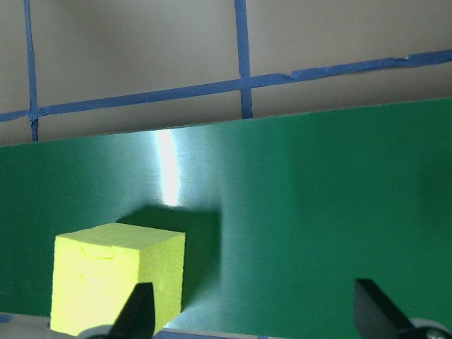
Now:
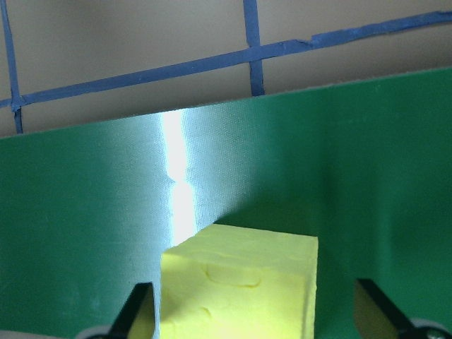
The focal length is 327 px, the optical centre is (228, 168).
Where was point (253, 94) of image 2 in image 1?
[242, 116]
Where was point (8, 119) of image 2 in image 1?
[25, 127]
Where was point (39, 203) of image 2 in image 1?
[55, 201]
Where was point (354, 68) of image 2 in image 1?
[325, 99]
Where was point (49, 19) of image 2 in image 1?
[68, 43]
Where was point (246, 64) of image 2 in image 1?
[238, 91]
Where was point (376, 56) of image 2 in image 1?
[344, 90]
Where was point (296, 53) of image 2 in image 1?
[279, 84]
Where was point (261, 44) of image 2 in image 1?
[251, 75]
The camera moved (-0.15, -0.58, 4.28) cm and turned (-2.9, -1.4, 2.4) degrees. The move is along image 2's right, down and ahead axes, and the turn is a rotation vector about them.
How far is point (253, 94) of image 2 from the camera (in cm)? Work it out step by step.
In image 1: (242, 116)
Lens distortion: small
With the camera's turn undone = (242, 116) rotated by (2.9, 1.4, -2.4) degrees = (248, 98)
Shift in x = 248 - 253 = -5 px, too small to triangulate
Depth ~ 24.6 cm
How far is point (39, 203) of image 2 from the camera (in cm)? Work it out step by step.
In image 1: (55, 201)
Lens distortion: small
With the camera's turn undone = (55, 201) rotated by (2.9, 1.4, -2.4) degrees = (67, 191)
Shift in x = 67 - 39 = 28 px
Pixels from centre = 67 - 228 = -161 px
Depth = (focal length * move right - pixels from centre * move ahead) / shift = (327 * (-0.15) - (-161) * 4.28) / 28 = (-49.05 - (-689.08)) / 28 = 640.03 / 28 = 22.9 cm
